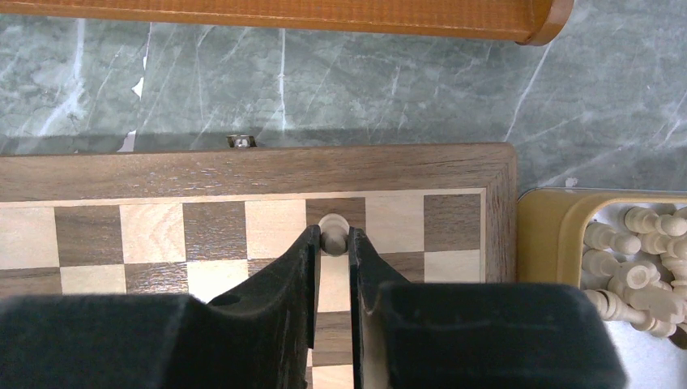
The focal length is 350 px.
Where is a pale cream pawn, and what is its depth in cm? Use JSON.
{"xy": [333, 226], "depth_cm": 17.2}
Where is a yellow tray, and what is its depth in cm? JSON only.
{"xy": [551, 244], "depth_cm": 17.5}
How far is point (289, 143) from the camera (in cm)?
20.1
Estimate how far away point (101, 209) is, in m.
0.173
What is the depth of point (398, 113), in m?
0.205
